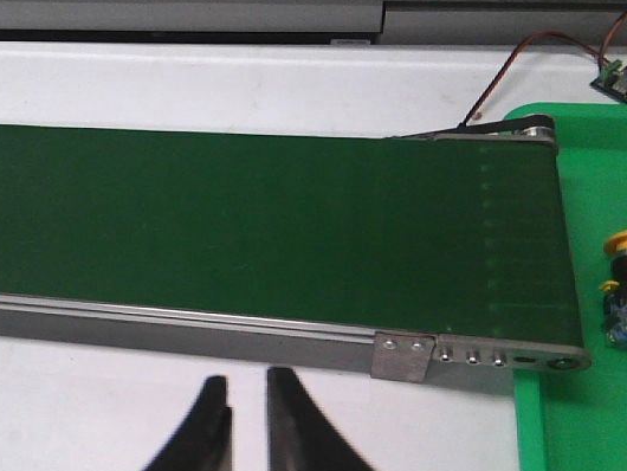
Operator: If a curtain were drawn across the photo starting from the right edge, would the bright green tray at x=570, y=415 be hidden before the centre is?
A) yes B) no
Robot: A
Operator: Suppose a fan blew on the bright green tray at x=570, y=415 from the side that faces away from the centre of the picture. Which way would it get pushed, right or left?
A) left B) right
Robot: A
